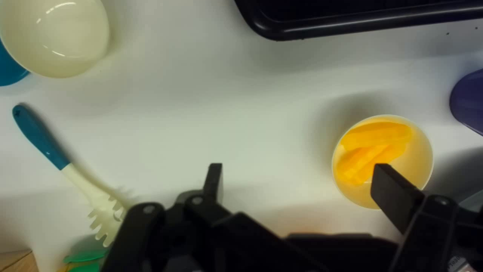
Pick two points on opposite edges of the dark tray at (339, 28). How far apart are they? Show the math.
Actual span ≈ 16.8 cm
Opposite edges: (245, 20), (463, 20)
Apparent span = 463 − 245 = 218 px
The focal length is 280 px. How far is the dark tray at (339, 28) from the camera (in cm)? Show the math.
Depth = focal length × actual span ÷ apparent span = 280 × 16.8 ÷ 218 = 21.6 cm
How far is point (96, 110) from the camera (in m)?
0.264
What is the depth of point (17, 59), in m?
0.216
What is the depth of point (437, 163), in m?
0.263
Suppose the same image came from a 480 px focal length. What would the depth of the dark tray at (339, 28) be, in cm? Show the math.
Depth = focal length × actual span ÷ apparent span = 480 × 16.8 ÷ 218 = 37.0 cm
